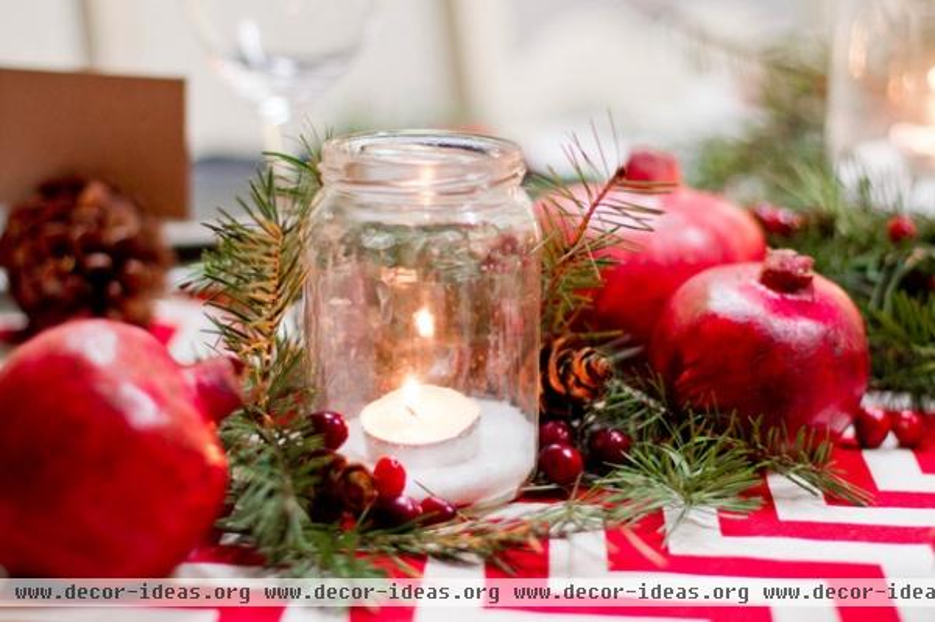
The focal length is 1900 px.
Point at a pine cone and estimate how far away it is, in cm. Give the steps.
Pixel: (571, 378)
Edge pixels: (557, 417), (583, 346)
Size in the image = √((583 - 557)² + (417 - 346)²) = 76 px
True size ≈ 2.5 cm
Distance = focal length · true size / size in the image = 1900 · 2.5 / 76 = 62.5 cm
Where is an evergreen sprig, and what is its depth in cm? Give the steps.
Pixel: (706, 455)
Edge pixels: (585, 421), (865, 493)
Size in the image = √((865 - 585)² + (493 - 421)²) = 289 px
True size ≈ 9.3 cm
Distance = focal length · true size / size in the image = 1900 · 9.3 / 289 = 61.1 cm
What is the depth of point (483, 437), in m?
0.601
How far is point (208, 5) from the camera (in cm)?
85.5
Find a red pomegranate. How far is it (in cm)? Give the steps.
Pixel: (666, 247)
Edge pixels: (592, 326), (714, 195)
Size in the image = √((714 - 592)² + (326 - 195)²) = 179 px
True size ≈ 6.5 cm
Distance = focal length · true size / size in the image = 1900 · 6.5 / 179 = 69.0 cm
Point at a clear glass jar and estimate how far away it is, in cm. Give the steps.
Pixel: (427, 309)
Edge pixels: (402, 134), (458, 502)
Size in the image = √((458 - 402)² + (502 - 134)²) = 372 px
True size ≈ 11.7 cm
Distance = focal length · true size / size in the image = 1900 · 11.7 / 372 = 59.8 cm
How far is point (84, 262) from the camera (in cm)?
75.3
